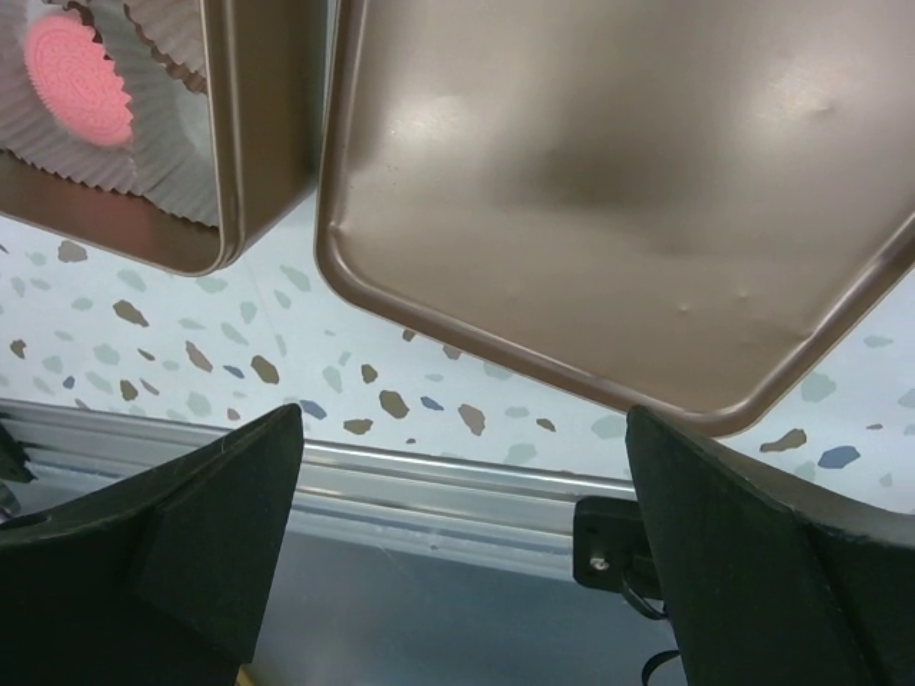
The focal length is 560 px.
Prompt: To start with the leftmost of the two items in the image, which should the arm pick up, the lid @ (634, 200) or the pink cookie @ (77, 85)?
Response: the pink cookie

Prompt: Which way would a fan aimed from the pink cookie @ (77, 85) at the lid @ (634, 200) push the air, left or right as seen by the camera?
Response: right

